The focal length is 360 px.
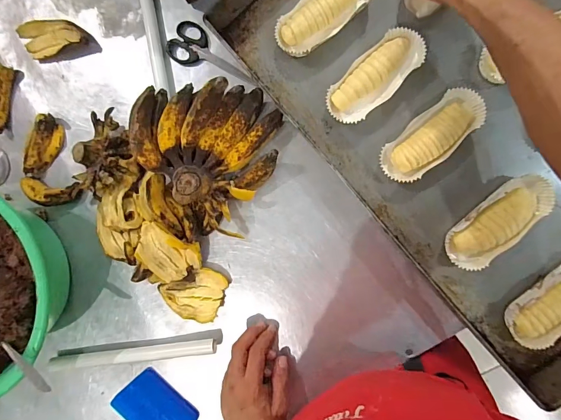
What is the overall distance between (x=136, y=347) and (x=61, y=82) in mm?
441

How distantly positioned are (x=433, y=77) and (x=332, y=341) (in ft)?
1.314

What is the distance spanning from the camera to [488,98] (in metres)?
0.494

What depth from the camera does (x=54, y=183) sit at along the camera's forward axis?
1.897ft

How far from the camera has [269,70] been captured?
52.3 centimetres

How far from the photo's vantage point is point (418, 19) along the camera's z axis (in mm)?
491

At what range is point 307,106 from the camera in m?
0.518

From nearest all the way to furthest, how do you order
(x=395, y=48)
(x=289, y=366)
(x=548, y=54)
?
(x=548, y=54) → (x=395, y=48) → (x=289, y=366)

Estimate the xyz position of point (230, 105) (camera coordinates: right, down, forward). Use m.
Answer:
(-0.071, -0.149, 0.504)

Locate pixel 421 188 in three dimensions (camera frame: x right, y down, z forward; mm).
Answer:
(196, -30, 511)

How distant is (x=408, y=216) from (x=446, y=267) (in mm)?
86

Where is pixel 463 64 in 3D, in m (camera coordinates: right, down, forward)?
(0.248, -0.198, 0.491)

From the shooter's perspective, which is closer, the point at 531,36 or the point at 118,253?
the point at 531,36

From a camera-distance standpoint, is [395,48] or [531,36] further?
[395,48]

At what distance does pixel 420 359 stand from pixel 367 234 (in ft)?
0.622

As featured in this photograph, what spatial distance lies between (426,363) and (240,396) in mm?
257

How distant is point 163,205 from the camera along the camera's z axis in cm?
50.9

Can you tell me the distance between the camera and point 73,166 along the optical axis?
0.577m

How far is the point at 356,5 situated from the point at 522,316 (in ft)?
1.528

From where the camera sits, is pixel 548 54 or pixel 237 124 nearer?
pixel 548 54

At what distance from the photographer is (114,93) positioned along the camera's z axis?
56.0cm

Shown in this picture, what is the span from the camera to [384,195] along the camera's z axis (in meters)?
0.516

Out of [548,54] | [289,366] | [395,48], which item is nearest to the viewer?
[548,54]
